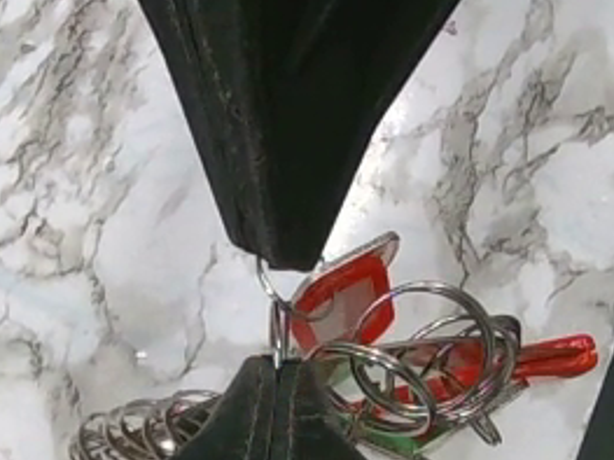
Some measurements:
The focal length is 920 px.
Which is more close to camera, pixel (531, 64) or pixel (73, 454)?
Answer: pixel (73, 454)
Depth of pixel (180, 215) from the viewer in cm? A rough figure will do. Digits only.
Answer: 37
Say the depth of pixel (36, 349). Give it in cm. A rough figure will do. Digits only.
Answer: 36
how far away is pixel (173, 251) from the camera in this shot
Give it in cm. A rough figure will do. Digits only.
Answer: 37
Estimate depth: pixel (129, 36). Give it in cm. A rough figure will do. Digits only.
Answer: 40
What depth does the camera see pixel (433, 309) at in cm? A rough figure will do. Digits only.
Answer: 35
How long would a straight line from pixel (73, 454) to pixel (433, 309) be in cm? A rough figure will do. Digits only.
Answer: 15
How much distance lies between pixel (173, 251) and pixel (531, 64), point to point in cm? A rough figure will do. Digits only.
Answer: 17
